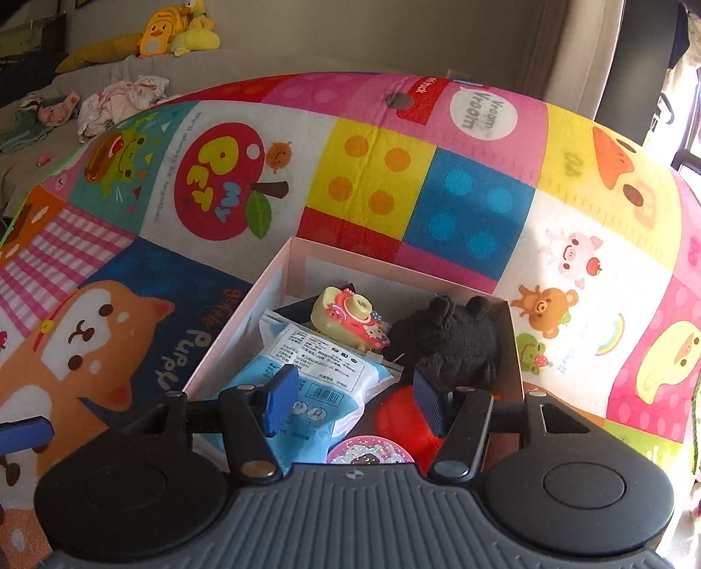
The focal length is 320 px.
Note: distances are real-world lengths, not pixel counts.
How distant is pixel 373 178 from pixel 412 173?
36 mm

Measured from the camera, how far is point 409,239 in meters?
0.294

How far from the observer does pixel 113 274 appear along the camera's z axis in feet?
0.929

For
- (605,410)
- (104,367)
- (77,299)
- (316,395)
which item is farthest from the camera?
(605,410)

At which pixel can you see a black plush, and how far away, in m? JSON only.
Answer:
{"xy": [451, 341], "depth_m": 0.211}

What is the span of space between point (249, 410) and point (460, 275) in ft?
0.824

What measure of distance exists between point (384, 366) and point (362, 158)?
0.193 meters

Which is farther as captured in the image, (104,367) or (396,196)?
(396,196)

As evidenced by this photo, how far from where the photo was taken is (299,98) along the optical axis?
0.301 meters

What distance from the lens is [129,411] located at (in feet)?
0.621

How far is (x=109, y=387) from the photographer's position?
197 millimetres

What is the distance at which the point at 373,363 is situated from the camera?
0.627 feet

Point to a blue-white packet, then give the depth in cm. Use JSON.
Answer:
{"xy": [315, 381], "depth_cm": 16.4}

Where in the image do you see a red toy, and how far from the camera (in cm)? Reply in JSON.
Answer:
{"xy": [403, 419], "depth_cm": 18.7}

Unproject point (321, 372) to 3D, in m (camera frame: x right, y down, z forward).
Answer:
(-0.017, 0.041, 0.170)

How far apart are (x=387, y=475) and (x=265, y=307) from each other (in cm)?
20.7

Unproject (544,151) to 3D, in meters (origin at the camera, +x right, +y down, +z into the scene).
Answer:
(0.186, -0.140, 0.256)

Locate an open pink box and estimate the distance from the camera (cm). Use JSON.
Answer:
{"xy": [263, 280], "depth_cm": 23.0}

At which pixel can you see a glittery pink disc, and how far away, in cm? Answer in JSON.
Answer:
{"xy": [370, 453], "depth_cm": 16.8}

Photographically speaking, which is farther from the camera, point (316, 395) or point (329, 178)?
point (329, 178)

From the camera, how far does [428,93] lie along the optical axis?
28.5cm

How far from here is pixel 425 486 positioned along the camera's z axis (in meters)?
0.052
